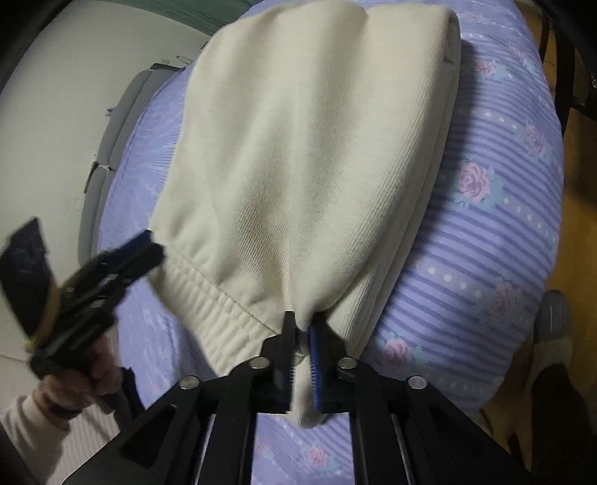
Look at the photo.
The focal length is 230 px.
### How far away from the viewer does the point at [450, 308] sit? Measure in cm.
Roughly 9.2 cm.

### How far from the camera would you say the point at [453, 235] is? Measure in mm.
Roughly 96 mm.

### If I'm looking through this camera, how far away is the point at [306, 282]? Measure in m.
Roughly 0.108 m.

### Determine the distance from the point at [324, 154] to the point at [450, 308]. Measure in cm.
Roughly 9.4 cm.

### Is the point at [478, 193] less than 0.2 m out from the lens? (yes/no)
Yes.

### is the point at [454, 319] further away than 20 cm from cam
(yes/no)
No.

